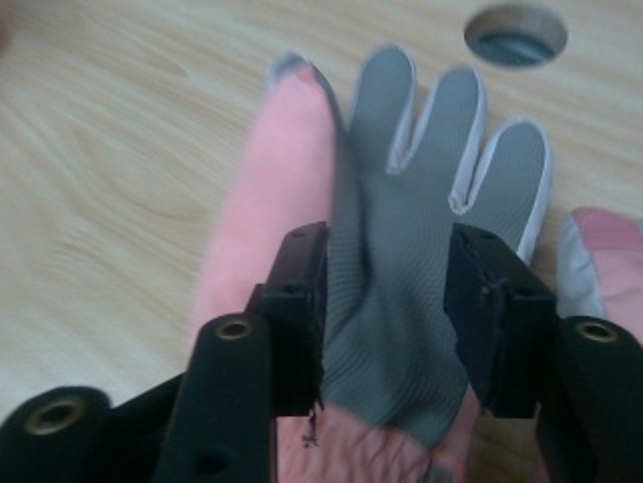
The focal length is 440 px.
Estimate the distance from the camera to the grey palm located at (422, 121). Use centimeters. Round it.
17
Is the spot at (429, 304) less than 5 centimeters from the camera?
No
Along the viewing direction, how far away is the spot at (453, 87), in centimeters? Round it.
17
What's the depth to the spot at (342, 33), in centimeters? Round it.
24
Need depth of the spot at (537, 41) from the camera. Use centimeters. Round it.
22
